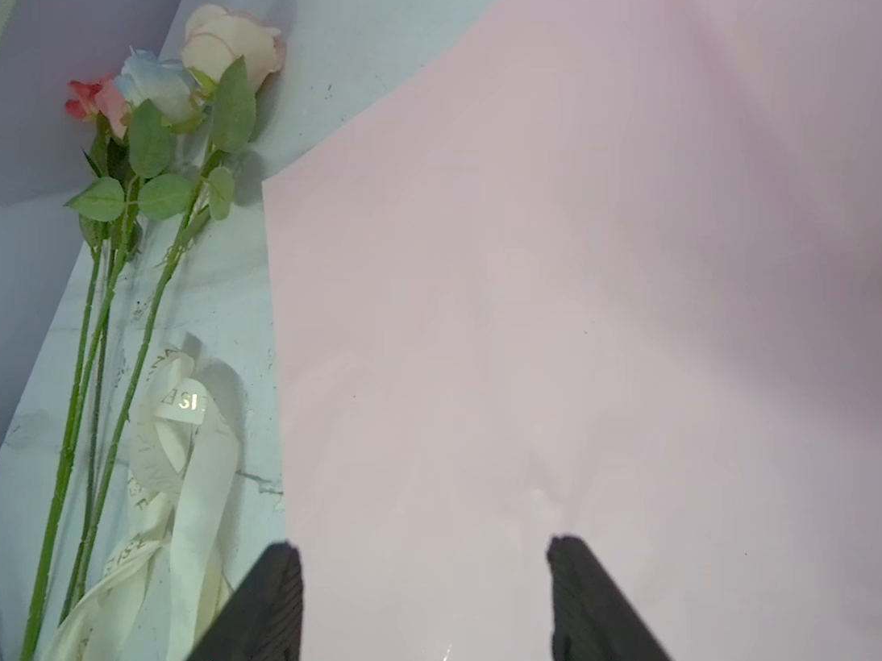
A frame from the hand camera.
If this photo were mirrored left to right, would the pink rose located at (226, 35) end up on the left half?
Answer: no
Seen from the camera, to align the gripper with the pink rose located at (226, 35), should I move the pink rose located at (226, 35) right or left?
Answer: right
